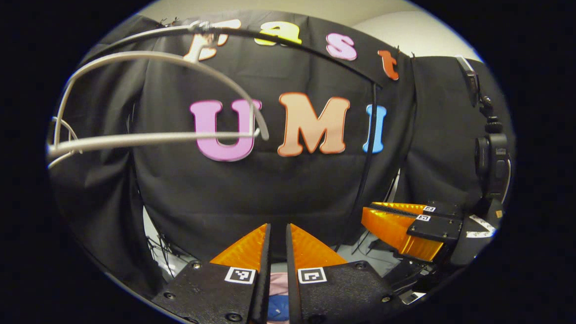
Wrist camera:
The distance between the lens and pixel (277, 115) is 57.7 centimetres.
Relative to the camera, pixel (184, 180) sits at a depth of 56.5 centimetres.
In the depth comparison of pixel (301, 243) and pixel (234, 74), the closer one is pixel (301, 243).
From the lens, pixel (334, 236) is about 81.7 centimetres away.
From pixel (277, 115) to pixel (184, 180) it is 49.5 centimetres.
The segment joining pixel (327, 81) and pixel (221, 118) has a length of 46.3 centimetres.
Pixel (301, 243) and pixel (334, 236) are 87.0 centimetres apart.
Pixel (221, 118) is at a depth of 55.3 centimetres.
